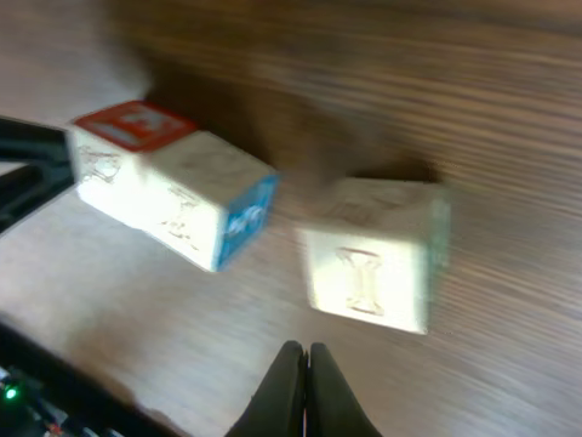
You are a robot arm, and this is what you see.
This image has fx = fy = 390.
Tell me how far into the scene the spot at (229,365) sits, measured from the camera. 21.8 cm
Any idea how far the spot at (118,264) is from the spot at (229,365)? 8.5 cm
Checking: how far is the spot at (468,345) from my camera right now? 13.1 cm
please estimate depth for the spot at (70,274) 26.7 cm
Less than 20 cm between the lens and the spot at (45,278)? No
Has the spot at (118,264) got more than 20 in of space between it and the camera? No
